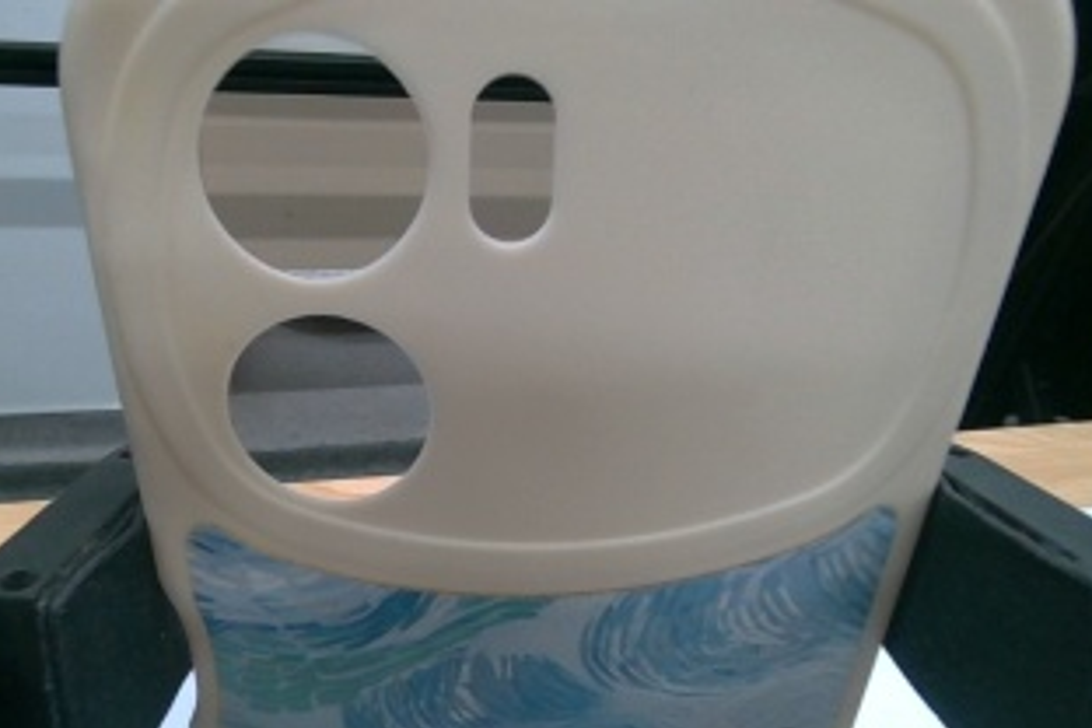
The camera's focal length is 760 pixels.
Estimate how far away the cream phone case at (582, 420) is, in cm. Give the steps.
Physical size ≈ 7.5 cm
Edge pixels: (127, 420), (957, 420)
Size in the image = 957 − 127 = 830 px
Distance from the camera = focal length × physical size ÷ size in the image = 760 × 7.5 ÷ 830 = 6.9 cm
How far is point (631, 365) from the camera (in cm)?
6.4
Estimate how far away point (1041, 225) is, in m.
1.198
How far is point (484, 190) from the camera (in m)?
1.318
